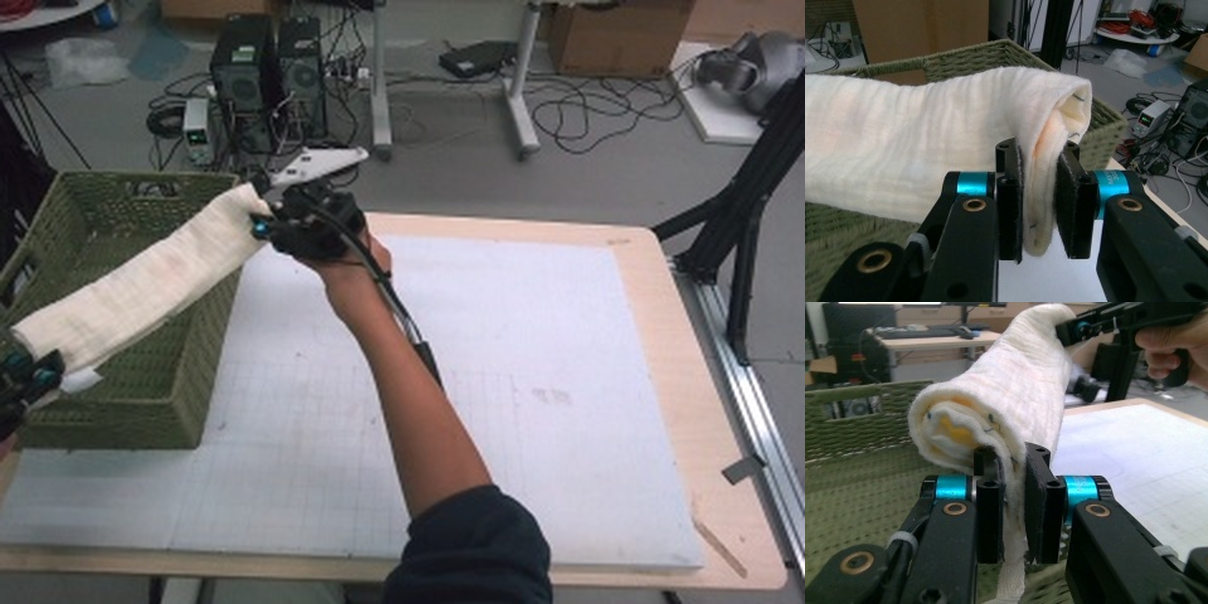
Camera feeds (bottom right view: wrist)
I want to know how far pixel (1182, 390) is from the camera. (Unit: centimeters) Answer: Approximately 314.0 centimeters.
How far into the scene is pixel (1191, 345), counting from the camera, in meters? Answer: Depth: 0.263 meters.
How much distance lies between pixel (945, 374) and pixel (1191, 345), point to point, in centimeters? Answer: Close to 194.5 centimeters.
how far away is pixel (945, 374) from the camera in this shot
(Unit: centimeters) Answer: That's 203.4 centimeters.
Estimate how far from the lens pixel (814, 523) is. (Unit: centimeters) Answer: It's about 30.9 centimeters away.
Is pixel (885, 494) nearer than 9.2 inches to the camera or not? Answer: no
